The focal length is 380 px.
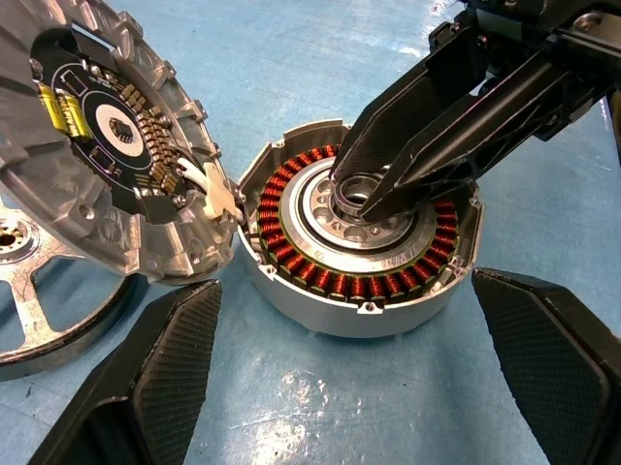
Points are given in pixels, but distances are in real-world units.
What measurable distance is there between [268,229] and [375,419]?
0.076 metres

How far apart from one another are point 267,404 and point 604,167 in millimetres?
227

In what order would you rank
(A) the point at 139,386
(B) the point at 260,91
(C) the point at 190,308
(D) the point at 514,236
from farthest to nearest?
(B) the point at 260,91 > (D) the point at 514,236 > (C) the point at 190,308 > (A) the point at 139,386

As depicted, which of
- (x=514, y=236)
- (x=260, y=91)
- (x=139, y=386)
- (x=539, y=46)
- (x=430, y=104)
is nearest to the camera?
(x=139, y=386)

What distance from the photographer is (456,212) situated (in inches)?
5.77

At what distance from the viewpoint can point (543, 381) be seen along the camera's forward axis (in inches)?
2.94

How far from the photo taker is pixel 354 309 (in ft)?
0.382

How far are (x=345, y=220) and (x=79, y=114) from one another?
0.087 meters

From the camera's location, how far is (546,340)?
0.240 feet

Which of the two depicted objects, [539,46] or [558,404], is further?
[539,46]

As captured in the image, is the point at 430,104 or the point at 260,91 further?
the point at 260,91

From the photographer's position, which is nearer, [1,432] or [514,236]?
[1,432]

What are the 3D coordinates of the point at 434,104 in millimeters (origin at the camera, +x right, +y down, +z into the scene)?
(45, -49, 140)

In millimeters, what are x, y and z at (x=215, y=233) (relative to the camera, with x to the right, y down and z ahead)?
(-31, -1, 121)

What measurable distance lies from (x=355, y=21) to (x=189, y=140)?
221 millimetres

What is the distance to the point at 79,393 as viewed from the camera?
0.061 m

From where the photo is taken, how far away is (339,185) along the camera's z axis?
0.477 feet

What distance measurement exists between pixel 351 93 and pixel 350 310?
0.168 m

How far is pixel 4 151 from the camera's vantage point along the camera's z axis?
6.7 cm

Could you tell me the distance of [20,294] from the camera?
12.4 cm

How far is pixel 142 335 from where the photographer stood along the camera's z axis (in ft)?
0.230

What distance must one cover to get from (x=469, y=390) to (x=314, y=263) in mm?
72

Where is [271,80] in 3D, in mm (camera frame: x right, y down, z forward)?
(-26, -100, 243)
